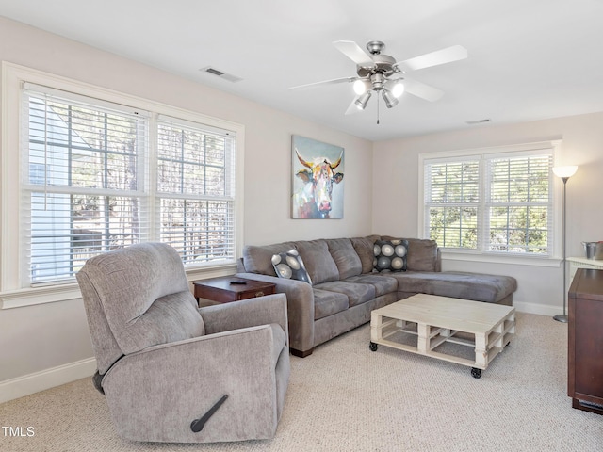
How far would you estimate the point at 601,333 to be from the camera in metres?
2.18

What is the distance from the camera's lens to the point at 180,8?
2.21 meters

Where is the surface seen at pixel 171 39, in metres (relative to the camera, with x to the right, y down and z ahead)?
(-0.90, -1.30, 2.60)

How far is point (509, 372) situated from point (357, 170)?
351cm

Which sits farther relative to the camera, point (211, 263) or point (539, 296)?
point (539, 296)

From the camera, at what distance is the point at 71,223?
267 cm

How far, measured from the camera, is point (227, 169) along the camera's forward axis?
3.79 metres

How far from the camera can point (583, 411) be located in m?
2.25

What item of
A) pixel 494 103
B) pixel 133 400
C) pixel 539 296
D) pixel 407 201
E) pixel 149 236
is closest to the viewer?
pixel 133 400

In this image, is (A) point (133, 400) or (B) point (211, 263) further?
(B) point (211, 263)

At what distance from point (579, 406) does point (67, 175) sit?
366 cm

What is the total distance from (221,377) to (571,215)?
4.48 meters

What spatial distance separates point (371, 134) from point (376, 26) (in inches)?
123

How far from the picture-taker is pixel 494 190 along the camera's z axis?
16.3 ft

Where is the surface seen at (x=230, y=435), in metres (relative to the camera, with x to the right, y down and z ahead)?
(-0.35, 1.03, 1.84)

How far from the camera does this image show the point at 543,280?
15.1 feet

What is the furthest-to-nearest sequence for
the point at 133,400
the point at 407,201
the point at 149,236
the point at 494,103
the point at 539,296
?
the point at 407,201, the point at 539,296, the point at 494,103, the point at 149,236, the point at 133,400

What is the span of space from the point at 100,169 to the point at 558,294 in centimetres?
506

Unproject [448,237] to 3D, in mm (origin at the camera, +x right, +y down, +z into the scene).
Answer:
(2081, 167, 5328)

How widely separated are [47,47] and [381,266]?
4.17 meters

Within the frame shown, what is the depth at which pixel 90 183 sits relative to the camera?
2.77m

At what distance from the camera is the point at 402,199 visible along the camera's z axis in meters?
5.72

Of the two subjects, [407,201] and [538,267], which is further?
[407,201]
